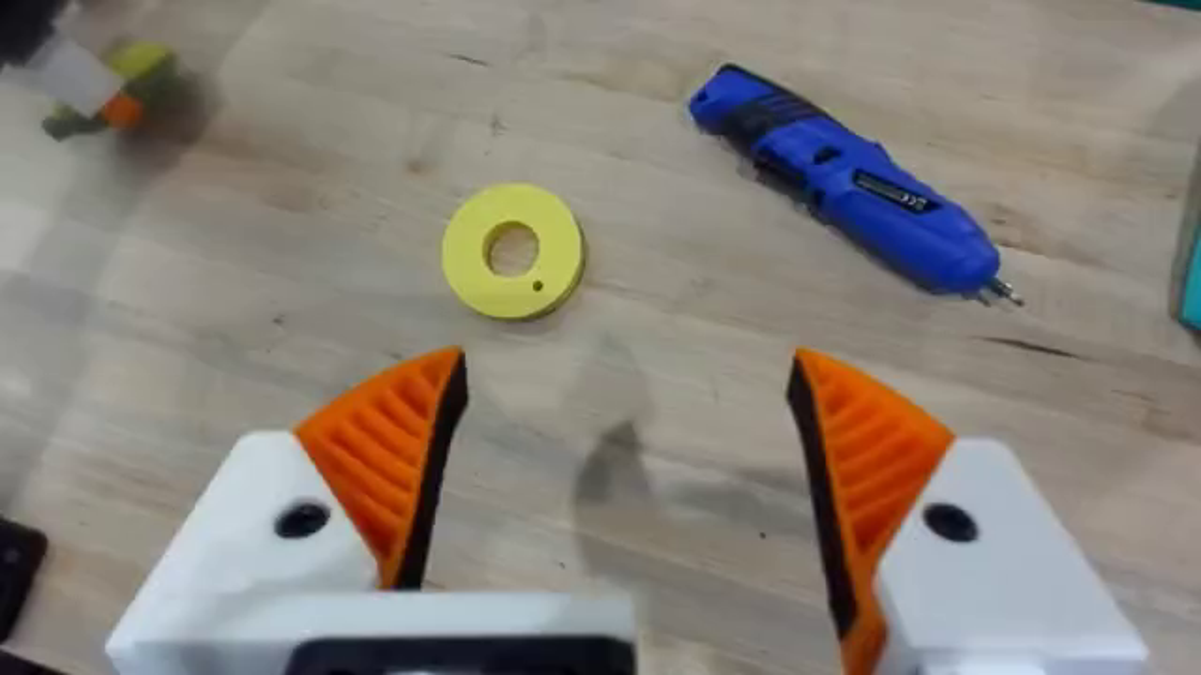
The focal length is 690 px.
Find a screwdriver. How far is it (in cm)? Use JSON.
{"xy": [845, 179], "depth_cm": 39.9}
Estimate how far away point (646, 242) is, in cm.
44.3
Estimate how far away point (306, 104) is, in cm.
48.1
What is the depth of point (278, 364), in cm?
44.6
